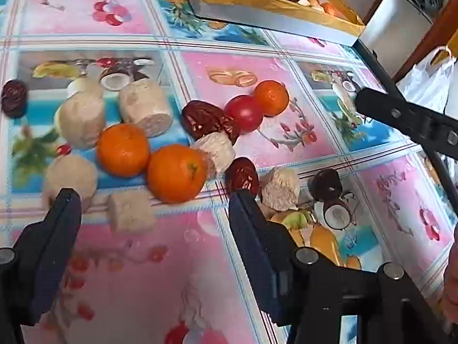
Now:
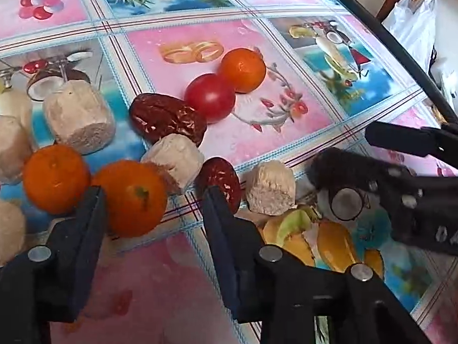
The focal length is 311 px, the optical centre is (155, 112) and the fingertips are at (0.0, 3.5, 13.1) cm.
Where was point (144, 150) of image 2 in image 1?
[189, 143]
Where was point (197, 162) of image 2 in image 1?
[231, 156]
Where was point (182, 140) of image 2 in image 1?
[223, 137]
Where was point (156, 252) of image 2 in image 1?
[189, 220]
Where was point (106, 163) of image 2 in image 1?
[163, 145]
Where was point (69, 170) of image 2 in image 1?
[138, 144]
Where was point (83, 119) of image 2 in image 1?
[153, 108]
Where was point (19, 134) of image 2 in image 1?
[101, 110]
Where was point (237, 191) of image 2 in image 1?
[256, 186]
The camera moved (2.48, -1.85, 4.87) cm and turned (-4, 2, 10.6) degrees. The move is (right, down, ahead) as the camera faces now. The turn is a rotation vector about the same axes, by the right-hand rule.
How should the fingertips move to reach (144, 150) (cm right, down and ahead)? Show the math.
In image 1: (189, 143)
Lens distortion: small
With the camera's turn undone = (189, 143) rotated by (4, -2, -10.6) degrees = (181, 116)
Disparity in x = 181 - 144 = 37 px
Pixels from centre = 181 - 155 = 26 px
Depth = (focal length × move right - pixels from centre × move ahead) / disparity = (311 × 2.48 - 26 × 4.87) / 37 = (771.28 - 126.62) / 37 = 644.66 / 37 = 17.4 cm
Right of the camera = (x - centre x) × depth / focal length = (144 - 155) × 17.4 / 311 = -0.6 cm
Down from the camera = (y - centre y) × depth / focal length = (150 - 112) × 17.4 / 311 = 2.1 cm
Offset = (right, down, depth) - fingertips = (-0.6, 2.1, 17.4) - (0.0, 3.5, 13.1) = (-0.6, -1.4, 4.3) cm
Between the fingers? no
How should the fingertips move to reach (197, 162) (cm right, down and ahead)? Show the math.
In image 1: (231, 156)
Lens distortion: small
With the camera's turn undone = (231, 156) rotated by (4, -2, -10.6) degrees = (224, 120)
Disparity in y = 120 - 162 = -42 px
Pixels from centre = 120 - 112 = 8 px
Depth = (focal length × move down - pixels from centre × move ahead) / disparity = (311 × (-1.85) - 8 × 4.87) / (-42) = (-575.35 - 38.96) / (-42) = -614.31 / (-42) = 14.6 cm
Right of the camera = (x - centre x) × depth / focal length = (197 - 155) × 14.6 / 311 = 2.0 cm
Down from the camera = (y - centre y) × depth / focal length = (162 - 112) × 14.6 / 311 = 2.3 cm
Offset = (right, down, depth) - fingertips = (2.0, 2.3, 14.6) - (0.0, 3.5, 13.1) = (2.0, -1.2, 1.5) cm
Between the fingers? no
